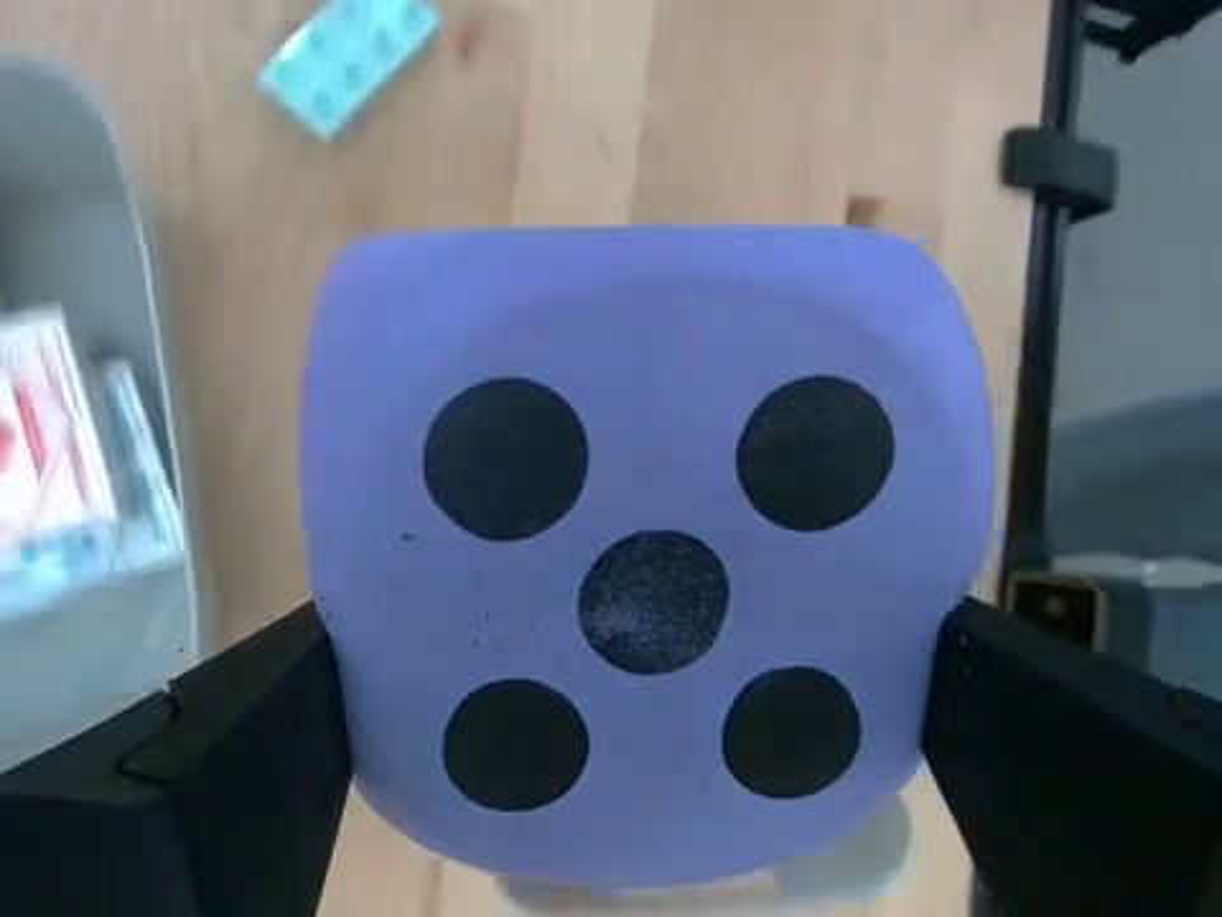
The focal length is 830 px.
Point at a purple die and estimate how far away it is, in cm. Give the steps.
Position in the image: (647, 421)
Edges: (311, 557), (981, 557)
Apparent size = 981 − 311 = 670 px
Physical size ≈ 7.3 cm
Depth = focal length × physical size / apparent size = 830 × 7.3 / 670 = 9.0 cm
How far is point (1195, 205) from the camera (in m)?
1.412
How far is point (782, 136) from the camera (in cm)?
34.2
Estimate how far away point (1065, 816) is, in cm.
7.4
